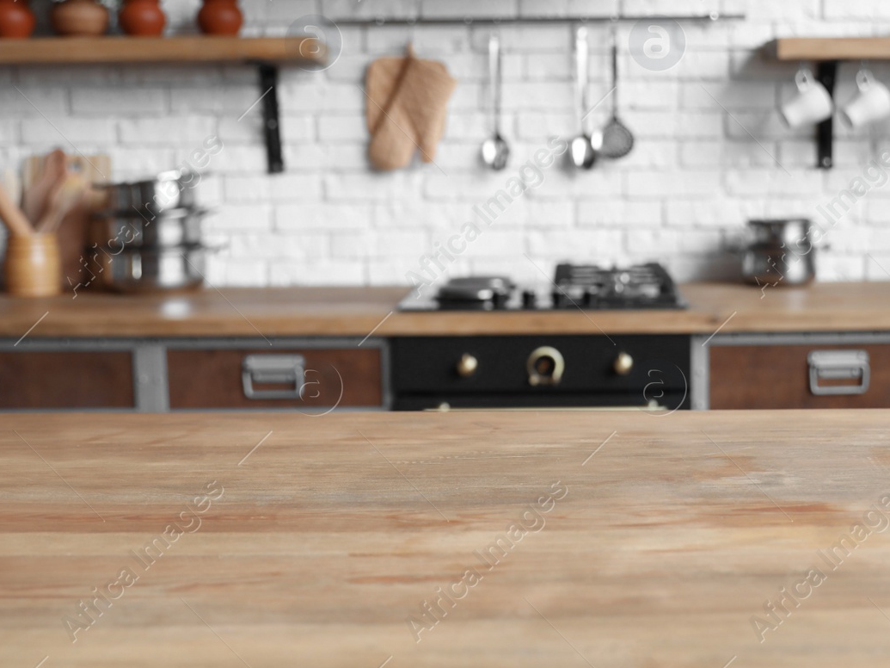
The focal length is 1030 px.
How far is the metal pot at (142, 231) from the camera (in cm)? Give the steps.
Edge pixels: (90, 234), (201, 225)
True size: about 29.9 cm
Size in pixels = sqrt((201 - 90)^2 + (234 - 225)^2) = 111 px
Distance = focal length * true size / size in pixels = 1030 * 29.9 / 111 = 277.5 cm
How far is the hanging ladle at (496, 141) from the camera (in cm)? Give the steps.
Edge pixels: (495, 35), (494, 171)
True size: about 39.5 cm
Size in pixels = sqrt((495 - 494)^2 + (171 - 35)^2) = 136 px
Distance = focal length * true size / size in pixels = 1030 * 39.5 / 136 = 299.2 cm
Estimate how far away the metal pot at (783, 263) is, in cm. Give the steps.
Edge pixels: (742, 265), (815, 265)
True size: about 19.7 cm
Size in pixels = 815 - 742 = 73 px
Distance = focal length * true size / size in pixels = 1030 * 19.7 / 73 = 278.0 cm
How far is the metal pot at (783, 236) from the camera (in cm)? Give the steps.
Edge pixels: (750, 233), (812, 233)
True size: about 16.6 cm
Size in pixels = 812 - 750 = 62 px
Distance = focal length * true size / size in pixels = 1030 * 16.6 / 62 = 275.8 cm
